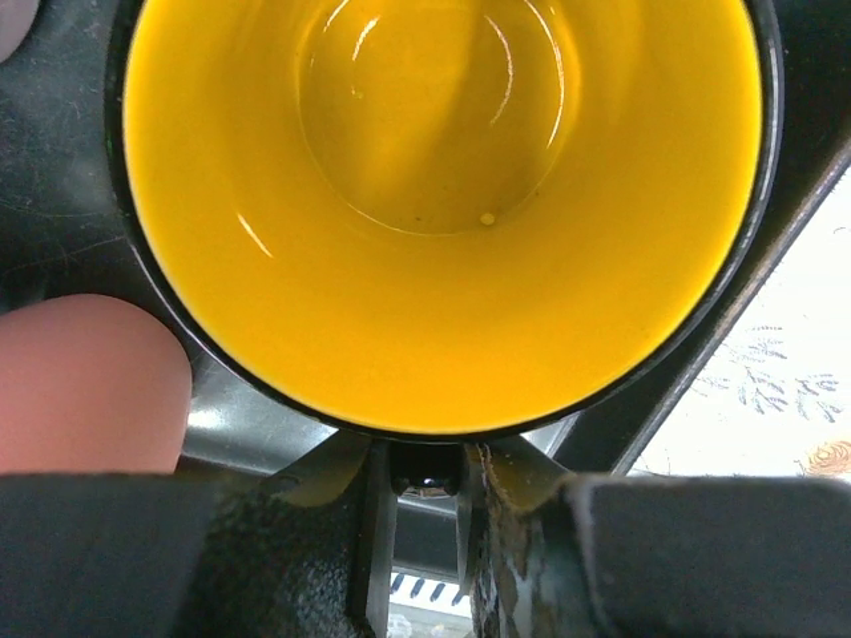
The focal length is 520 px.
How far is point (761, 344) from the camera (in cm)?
18.5
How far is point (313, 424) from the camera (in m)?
0.209
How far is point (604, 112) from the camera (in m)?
0.111
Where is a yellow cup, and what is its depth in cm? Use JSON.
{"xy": [439, 218], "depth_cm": 14.3}
